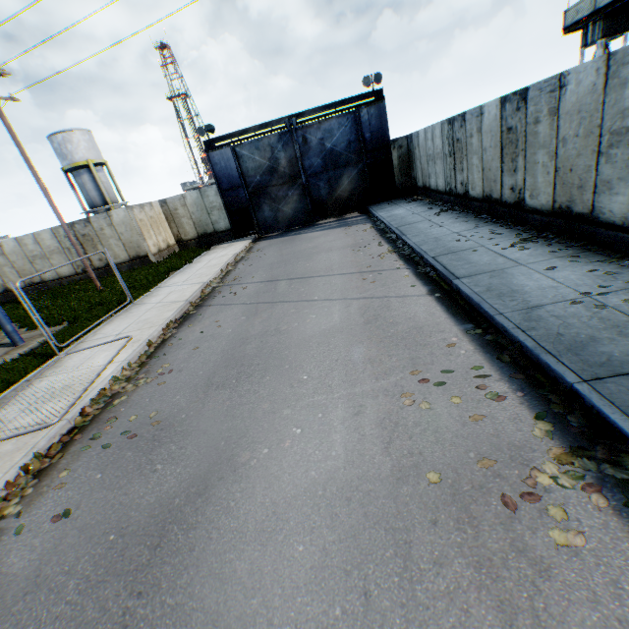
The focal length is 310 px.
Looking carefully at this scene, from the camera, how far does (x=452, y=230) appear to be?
10484mm

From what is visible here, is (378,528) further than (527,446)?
No

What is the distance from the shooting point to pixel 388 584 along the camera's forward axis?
250 cm

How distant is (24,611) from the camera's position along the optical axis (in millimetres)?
2998

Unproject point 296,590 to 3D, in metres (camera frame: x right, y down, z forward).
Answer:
(-0.15, 2.30, 2.62)

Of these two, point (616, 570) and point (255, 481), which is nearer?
point (616, 570)

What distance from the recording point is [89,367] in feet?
24.6

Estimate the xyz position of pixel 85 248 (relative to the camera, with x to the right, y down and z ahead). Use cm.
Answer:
(-1368, -397, 1883)

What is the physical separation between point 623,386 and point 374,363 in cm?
296

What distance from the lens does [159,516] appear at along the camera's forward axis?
358 centimetres

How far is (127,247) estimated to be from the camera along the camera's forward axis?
18734 mm

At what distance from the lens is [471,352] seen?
4.85 m

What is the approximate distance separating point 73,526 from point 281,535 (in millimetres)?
2670

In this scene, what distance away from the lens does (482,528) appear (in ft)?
8.84

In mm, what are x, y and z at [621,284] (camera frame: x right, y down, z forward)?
(5039, -492, 5160)

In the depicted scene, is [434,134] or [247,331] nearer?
[247,331]

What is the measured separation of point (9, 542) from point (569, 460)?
248 inches

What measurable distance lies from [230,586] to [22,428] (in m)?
5.40

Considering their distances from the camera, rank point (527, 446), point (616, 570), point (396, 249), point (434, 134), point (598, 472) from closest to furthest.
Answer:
point (616, 570) → point (598, 472) → point (527, 446) → point (396, 249) → point (434, 134)

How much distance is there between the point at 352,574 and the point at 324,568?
244 millimetres

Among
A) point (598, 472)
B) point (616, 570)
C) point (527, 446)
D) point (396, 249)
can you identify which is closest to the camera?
point (616, 570)

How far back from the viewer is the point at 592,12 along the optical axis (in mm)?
14797

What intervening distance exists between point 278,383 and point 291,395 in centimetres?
46
